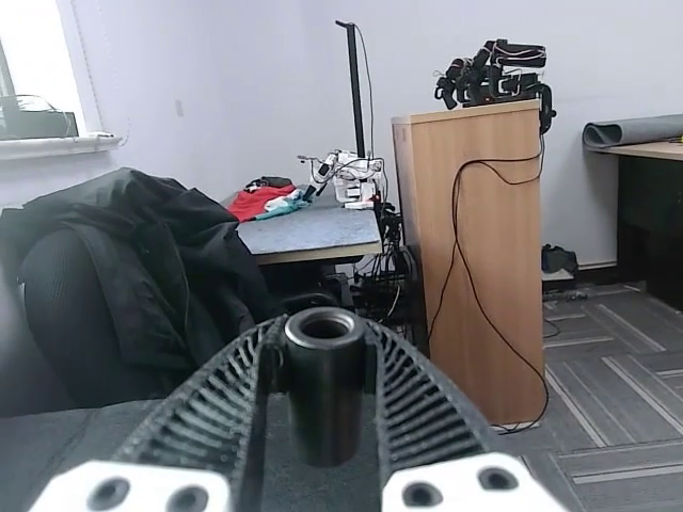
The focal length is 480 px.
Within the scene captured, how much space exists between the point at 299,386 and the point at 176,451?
4.2cm

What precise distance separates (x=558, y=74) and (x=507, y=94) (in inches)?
29.98

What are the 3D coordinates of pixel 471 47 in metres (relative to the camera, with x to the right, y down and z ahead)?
(0.467, -0.702, 1.692)

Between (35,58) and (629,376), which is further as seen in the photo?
(629,376)

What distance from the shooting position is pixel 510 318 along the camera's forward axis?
4.083 feet

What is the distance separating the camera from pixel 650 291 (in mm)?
1959

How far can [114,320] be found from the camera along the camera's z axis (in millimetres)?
666

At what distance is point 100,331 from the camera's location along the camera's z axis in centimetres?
65.6

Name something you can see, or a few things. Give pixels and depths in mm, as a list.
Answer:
- dark sleeve (322, 389): 121 mm

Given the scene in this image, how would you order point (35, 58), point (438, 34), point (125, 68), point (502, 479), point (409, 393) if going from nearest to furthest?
point (502, 479)
point (409, 393)
point (35, 58)
point (125, 68)
point (438, 34)

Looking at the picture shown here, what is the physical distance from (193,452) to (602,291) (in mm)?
2284

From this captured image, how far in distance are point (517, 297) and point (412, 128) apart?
50.0cm

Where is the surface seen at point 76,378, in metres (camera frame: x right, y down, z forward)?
(-0.345, 0.171, 0.646)

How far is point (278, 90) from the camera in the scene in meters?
1.672

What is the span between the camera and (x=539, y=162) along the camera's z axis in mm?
1129

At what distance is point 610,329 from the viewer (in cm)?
175.4

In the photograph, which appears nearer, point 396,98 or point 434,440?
point 434,440

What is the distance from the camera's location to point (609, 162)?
186.2cm
